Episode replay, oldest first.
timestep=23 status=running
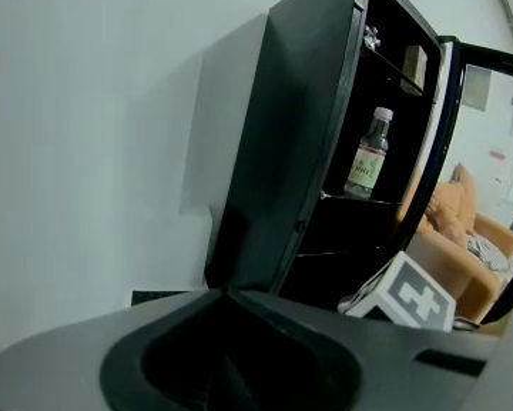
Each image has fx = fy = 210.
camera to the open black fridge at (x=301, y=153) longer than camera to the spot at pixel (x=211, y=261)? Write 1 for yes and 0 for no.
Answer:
0
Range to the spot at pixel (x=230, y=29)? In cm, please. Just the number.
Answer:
49.0
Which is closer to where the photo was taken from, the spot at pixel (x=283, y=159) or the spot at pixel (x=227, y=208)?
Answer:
spot at pixel (x=283, y=159)
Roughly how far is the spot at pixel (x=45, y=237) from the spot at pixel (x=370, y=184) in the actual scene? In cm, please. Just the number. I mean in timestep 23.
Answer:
83.6
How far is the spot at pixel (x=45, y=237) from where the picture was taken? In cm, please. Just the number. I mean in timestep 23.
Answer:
41.0
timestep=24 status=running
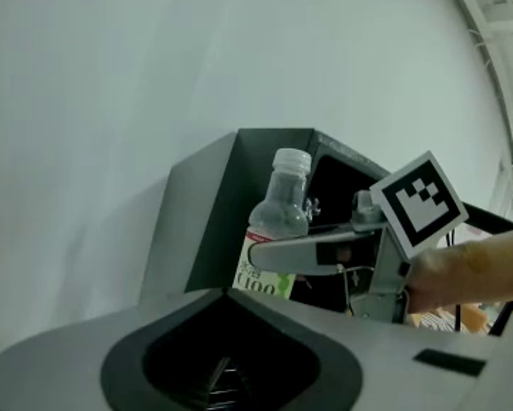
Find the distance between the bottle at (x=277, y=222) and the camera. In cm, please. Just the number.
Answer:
22.2
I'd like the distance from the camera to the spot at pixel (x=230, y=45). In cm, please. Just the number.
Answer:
54.1
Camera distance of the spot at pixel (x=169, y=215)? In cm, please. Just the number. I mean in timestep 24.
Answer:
64.4
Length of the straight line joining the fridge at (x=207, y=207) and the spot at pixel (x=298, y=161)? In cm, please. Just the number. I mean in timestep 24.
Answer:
51.0
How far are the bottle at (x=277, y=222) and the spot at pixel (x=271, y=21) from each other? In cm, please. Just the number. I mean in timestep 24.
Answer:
70.1
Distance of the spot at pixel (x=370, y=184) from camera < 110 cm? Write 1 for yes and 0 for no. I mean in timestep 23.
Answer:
1
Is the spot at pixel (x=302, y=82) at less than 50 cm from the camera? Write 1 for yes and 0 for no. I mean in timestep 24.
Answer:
0
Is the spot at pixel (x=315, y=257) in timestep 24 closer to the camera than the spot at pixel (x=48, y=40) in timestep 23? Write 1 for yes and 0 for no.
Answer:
1
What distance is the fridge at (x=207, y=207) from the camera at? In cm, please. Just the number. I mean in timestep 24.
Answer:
69.0
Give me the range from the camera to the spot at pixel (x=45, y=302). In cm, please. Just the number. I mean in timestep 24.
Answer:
45.2
